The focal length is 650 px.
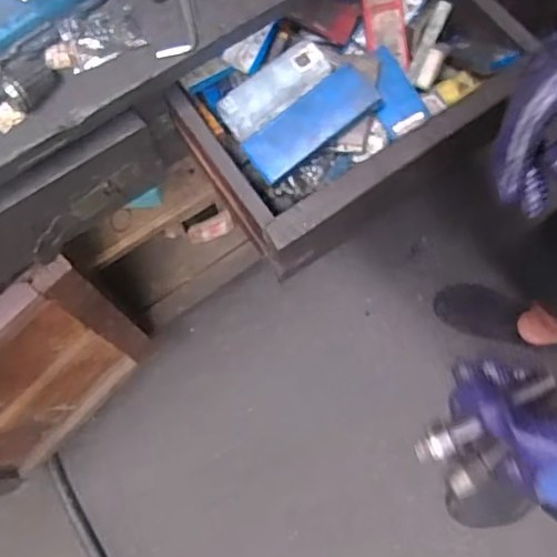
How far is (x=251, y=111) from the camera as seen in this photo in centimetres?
59.3

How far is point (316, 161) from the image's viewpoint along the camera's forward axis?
629mm

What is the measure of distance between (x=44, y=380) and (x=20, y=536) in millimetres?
445

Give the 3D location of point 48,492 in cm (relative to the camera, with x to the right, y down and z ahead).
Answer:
(-41.2, 36.8, 120.0)

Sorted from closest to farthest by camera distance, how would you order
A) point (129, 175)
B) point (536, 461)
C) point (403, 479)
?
point (536, 461)
point (129, 175)
point (403, 479)

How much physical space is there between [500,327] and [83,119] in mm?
960

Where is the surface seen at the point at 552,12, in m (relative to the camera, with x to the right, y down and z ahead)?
(0.524, -0.517, 1.199)

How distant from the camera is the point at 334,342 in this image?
4.145 ft

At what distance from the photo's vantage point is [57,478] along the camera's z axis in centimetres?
117.2

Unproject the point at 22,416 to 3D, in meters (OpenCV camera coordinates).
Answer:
(-0.356, 0.183, 0.919)

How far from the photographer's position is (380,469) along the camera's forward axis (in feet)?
4.016

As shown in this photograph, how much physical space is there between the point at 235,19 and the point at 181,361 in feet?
2.629

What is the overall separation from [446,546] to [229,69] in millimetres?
946

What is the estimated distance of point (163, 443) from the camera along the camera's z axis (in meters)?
1.192

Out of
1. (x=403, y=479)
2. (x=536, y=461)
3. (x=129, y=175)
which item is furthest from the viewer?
(x=403, y=479)

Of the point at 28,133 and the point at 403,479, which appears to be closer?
the point at 28,133

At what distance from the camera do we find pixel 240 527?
1183mm

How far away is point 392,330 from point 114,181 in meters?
0.780

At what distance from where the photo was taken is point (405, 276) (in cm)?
129.4

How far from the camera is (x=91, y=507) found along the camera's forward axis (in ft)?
3.785

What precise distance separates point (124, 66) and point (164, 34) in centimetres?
4.4

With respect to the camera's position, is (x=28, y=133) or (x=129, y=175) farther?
(x=129, y=175)
